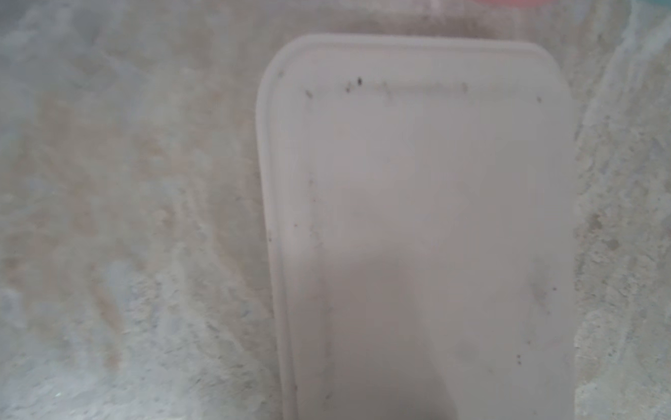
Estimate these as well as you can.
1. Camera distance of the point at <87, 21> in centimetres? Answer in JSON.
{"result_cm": 10.3}
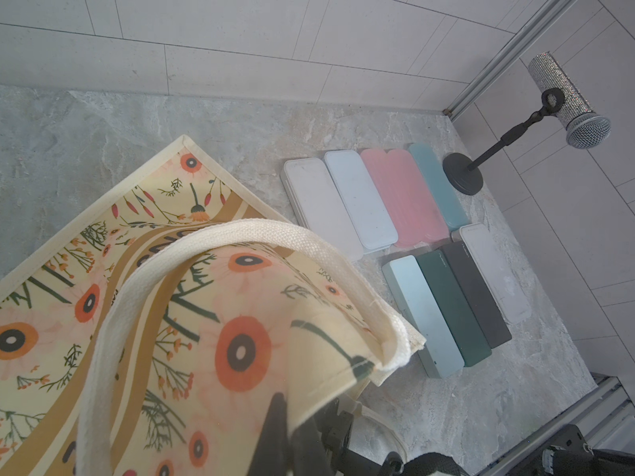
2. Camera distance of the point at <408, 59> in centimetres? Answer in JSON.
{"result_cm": 64.1}
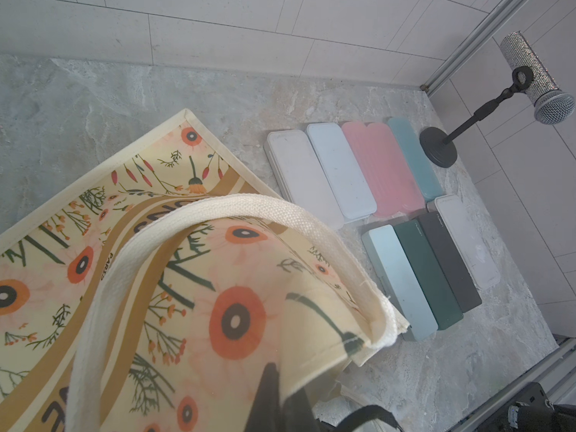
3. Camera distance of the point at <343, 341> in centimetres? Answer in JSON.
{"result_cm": 9.6}
